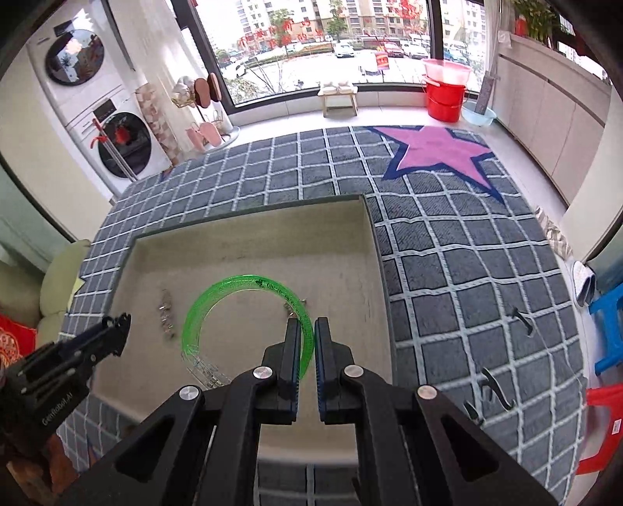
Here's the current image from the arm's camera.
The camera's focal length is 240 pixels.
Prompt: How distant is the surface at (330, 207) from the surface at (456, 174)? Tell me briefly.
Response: Best guess: 18.4 cm.

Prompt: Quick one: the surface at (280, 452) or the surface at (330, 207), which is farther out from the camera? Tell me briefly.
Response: The surface at (330, 207) is the farther one.

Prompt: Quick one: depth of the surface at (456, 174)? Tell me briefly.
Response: Somewhere near 24.5 cm.

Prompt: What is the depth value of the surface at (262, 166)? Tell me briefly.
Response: 32.6 cm from the camera.

